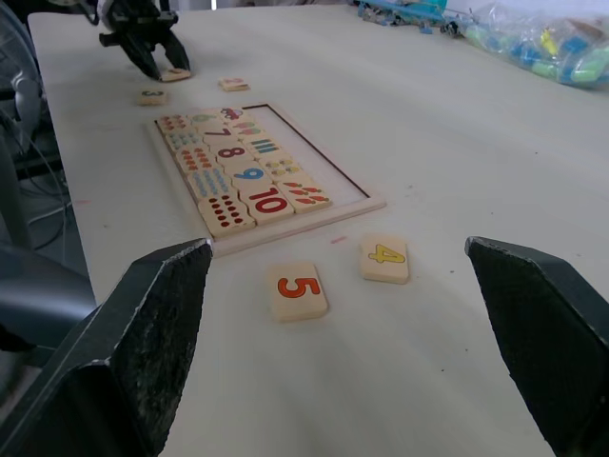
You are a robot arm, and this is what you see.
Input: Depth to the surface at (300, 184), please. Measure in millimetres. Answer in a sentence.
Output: The surface at (300, 184) has a depth from the camera of 269 mm.
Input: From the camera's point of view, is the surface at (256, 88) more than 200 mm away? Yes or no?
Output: Yes.
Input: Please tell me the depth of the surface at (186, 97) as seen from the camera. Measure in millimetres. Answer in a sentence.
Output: In this image, the depth of the surface at (186, 97) is roughly 396 mm.
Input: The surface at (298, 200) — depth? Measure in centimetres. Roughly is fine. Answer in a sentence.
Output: Relative to the camera, the surface at (298, 200) sits at a depth of 25 cm.
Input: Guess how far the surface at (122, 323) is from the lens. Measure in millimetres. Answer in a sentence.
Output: The distance from the camera to the surface at (122, 323) is 59 mm.
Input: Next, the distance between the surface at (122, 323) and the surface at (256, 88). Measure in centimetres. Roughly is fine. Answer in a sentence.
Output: The Euclidean distance from the surface at (122, 323) to the surface at (256, 88) measures 40 cm.
